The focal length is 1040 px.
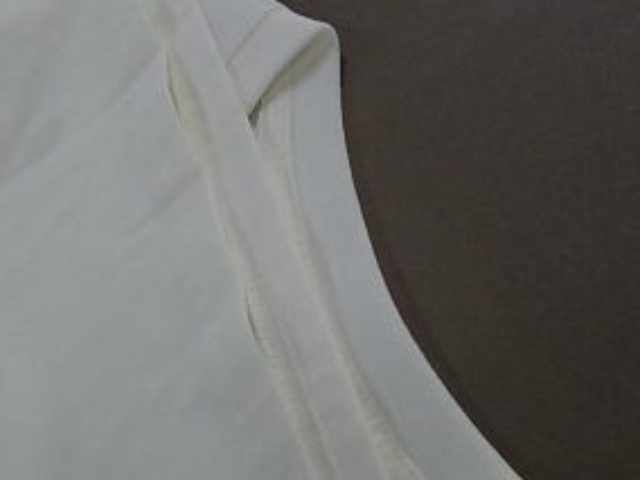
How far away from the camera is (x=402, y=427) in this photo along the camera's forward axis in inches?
10.44

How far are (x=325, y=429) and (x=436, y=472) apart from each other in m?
0.033

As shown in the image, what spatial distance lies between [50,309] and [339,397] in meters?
0.111

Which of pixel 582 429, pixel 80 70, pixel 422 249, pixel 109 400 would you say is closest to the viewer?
pixel 582 429

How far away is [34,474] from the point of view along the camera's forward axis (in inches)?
12.28

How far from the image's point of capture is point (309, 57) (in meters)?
0.327

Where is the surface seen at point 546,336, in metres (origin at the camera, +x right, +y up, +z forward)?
(0.056, -0.024, 0.257)

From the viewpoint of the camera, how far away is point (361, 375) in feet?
0.906

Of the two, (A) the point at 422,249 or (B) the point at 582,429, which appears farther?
(A) the point at 422,249

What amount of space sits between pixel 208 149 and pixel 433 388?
0.368 ft

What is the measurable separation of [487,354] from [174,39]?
16.3cm

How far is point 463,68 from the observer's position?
29.9 cm

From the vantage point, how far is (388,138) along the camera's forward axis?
30.2 cm

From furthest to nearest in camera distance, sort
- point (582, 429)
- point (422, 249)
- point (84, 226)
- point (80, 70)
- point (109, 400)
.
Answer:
point (80, 70)
point (84, 226)
point (109, 400)
point (422, 249)
point (582, 429)

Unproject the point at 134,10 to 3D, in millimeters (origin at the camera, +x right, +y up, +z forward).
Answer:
(-66, 81, 372)

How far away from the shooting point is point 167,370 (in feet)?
0.996

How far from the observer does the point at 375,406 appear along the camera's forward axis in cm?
27.1

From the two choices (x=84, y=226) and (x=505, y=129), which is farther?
(x=84, y=226)

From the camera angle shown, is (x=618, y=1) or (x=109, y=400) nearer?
(x=618, y=1)

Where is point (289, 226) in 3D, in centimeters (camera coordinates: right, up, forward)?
(-0.9, 0.4, 30.4)

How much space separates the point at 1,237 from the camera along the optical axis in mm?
358

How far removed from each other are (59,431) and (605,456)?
16.3cm
